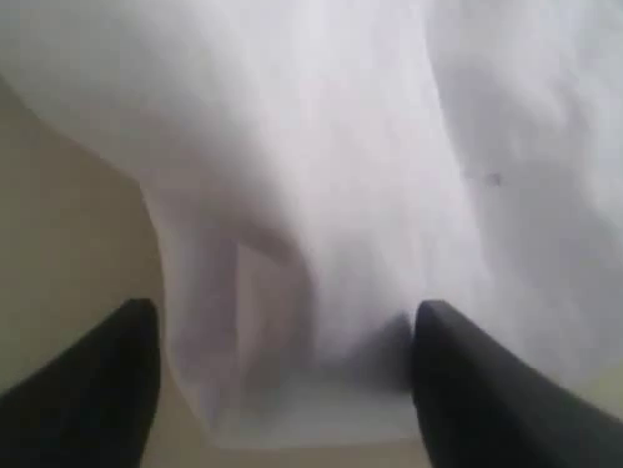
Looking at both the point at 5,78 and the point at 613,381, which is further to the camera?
the point at 613,381

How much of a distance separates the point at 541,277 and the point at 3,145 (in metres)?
0.165

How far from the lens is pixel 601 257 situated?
0.213 metres

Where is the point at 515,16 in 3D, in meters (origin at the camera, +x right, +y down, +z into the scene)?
(0.067, -0.072, 0.206)

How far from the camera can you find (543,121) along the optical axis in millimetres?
206

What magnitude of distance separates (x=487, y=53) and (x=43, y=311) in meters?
0.154

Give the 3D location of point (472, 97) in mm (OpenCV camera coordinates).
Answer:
(52, -44, 199)

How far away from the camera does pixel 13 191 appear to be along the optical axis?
0.499 feet

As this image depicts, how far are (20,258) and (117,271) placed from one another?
0.024 meters

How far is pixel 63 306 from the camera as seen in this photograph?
0.157 meters

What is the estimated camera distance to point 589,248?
0.694 feet

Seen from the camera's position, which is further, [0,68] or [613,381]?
[613,381]

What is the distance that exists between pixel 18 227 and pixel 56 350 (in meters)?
0.033

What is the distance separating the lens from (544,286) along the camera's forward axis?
0.205m

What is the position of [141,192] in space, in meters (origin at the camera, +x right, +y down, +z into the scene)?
(-0.045, -0.011, 0.163)

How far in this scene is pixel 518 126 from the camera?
20.3 centimetres

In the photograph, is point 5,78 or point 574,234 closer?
point 5,78

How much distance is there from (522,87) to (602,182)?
44 millimetres

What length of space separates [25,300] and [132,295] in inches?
1.02

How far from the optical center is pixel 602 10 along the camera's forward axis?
0.221 meters

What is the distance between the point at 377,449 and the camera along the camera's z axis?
186 millimetres
